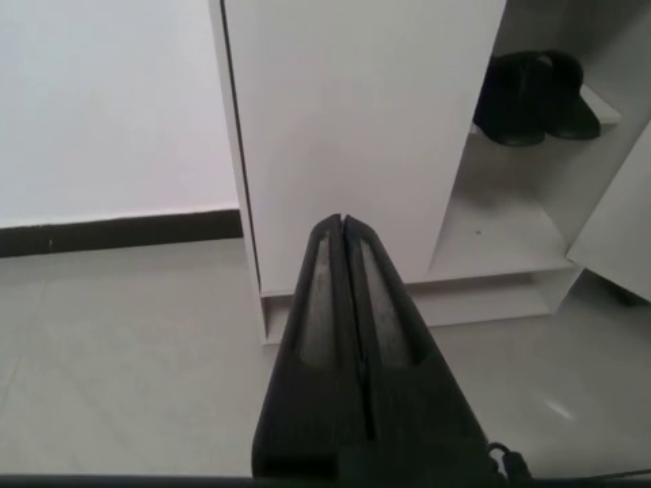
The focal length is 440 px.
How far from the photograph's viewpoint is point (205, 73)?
22.12 inches

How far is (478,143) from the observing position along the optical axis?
725 mm

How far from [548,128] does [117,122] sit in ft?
1.74

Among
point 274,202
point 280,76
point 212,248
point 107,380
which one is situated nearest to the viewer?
point 280,76

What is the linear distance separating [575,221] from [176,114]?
0.55 meters

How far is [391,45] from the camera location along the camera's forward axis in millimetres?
348

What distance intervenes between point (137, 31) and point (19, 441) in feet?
1.73

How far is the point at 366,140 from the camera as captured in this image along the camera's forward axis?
40.6 centimetres

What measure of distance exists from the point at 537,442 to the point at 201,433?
431mm

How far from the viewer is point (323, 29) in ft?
1.08

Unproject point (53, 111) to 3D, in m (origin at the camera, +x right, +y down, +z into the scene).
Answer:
(-0.358, -0.174, 0.563)

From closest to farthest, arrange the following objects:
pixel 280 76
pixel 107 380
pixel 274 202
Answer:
pixel 280 76 → pixel 274 202 → pixel 107 380

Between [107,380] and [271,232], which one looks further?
[107,380]

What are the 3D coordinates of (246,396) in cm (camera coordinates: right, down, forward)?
(-10.7, 20.4, 58.7)

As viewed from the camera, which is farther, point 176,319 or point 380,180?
point 176,319

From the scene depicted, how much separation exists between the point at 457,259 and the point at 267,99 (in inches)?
13.91

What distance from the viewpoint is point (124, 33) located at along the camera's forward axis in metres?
0.52

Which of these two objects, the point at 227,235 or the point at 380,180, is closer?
the point at 380,180

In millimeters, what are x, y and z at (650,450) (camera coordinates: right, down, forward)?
(416, 266, 576)

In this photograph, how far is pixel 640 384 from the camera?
24.97 inches

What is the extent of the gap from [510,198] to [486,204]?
0.133 feet

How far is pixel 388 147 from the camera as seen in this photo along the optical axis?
415mm

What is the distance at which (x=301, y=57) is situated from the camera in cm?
34.1
